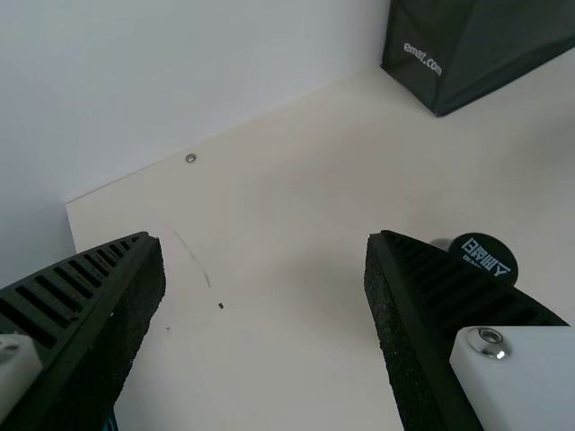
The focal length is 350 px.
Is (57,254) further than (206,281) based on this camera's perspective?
Yes

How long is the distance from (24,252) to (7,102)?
229 millimetres

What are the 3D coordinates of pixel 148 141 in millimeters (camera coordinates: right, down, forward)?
(-174, -86, 439)

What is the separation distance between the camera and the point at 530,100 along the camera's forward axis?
1.544 feet

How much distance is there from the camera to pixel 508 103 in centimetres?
47.1

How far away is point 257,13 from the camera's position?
0.386 metres

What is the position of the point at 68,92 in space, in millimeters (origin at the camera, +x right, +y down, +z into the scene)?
(-221, -119, 350)

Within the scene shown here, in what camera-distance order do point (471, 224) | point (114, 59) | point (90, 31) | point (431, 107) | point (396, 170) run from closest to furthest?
point (90, 31) → point (114, 59) → point (471, 224) → point (396, 170) → point (431, 107)

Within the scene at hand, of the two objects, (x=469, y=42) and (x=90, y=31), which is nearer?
(x=90, y=31)

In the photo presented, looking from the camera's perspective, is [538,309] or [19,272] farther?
[19,272]

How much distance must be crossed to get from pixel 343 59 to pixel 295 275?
1.039 feet

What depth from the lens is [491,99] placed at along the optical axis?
1.566 ft

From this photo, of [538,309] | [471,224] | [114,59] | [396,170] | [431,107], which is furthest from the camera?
[431,107]

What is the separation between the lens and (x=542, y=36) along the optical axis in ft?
1.478

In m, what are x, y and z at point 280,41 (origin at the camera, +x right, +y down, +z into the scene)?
(-0.008, -0.206, 0.426)

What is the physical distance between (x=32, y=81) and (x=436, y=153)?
1.462ft

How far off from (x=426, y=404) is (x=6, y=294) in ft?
0.314

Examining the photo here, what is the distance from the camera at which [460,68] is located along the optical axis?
42.6 centimetres

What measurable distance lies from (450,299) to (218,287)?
0.318m

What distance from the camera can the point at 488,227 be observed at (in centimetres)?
38.3

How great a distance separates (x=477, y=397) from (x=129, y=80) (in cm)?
40.8

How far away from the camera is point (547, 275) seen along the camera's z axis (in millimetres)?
352

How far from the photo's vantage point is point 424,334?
76 millimetres
